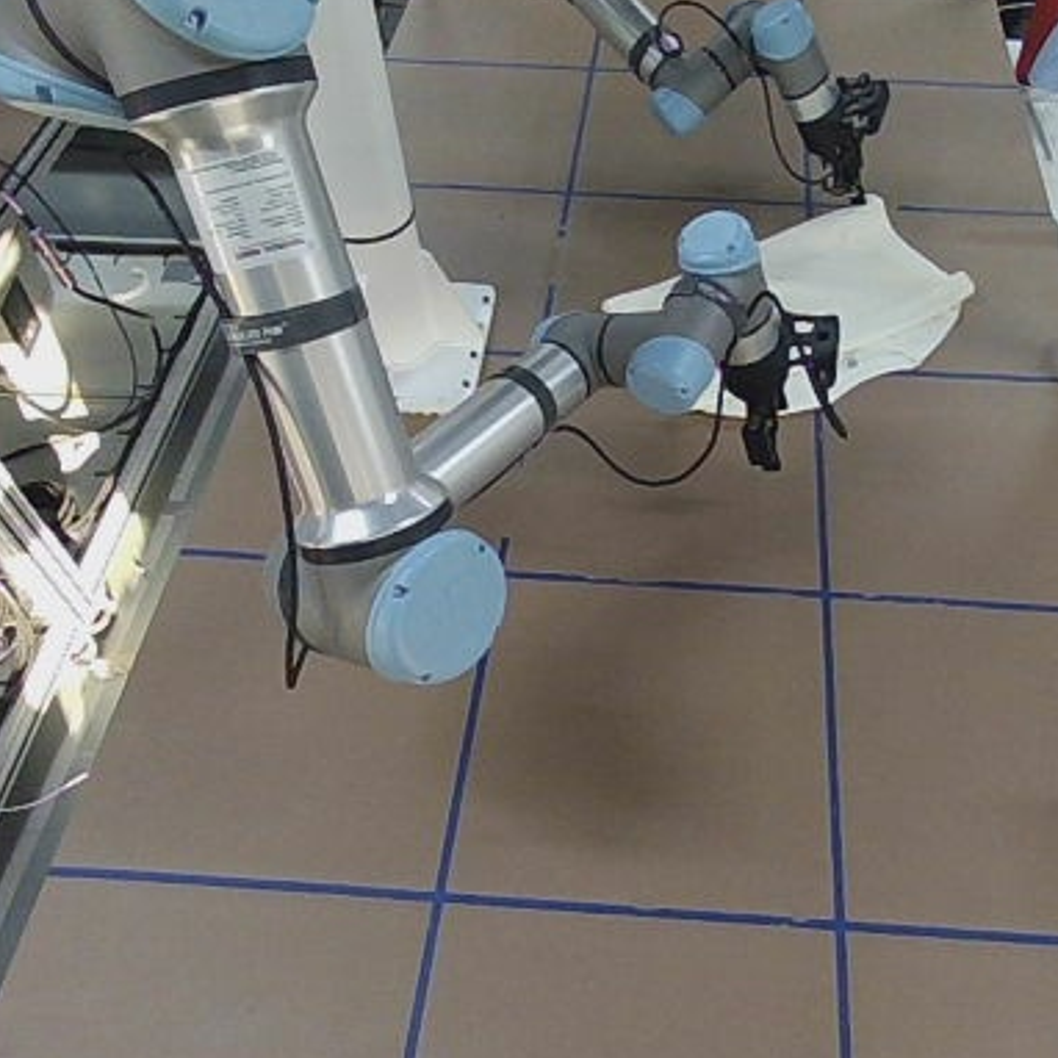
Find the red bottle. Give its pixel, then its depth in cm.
(1053, 4), 197.9 cm
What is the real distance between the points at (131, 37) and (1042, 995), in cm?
103.1
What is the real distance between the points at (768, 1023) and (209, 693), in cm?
70.0
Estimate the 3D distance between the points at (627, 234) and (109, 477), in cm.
135.5
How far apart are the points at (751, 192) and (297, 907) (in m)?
1.324
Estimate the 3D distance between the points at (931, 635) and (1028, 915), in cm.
33.4
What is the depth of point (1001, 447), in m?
1.380
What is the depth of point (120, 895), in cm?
102.0
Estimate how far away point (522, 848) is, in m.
1.050
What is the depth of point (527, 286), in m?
1.566
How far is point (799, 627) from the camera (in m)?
1.212
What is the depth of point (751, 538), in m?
1.282
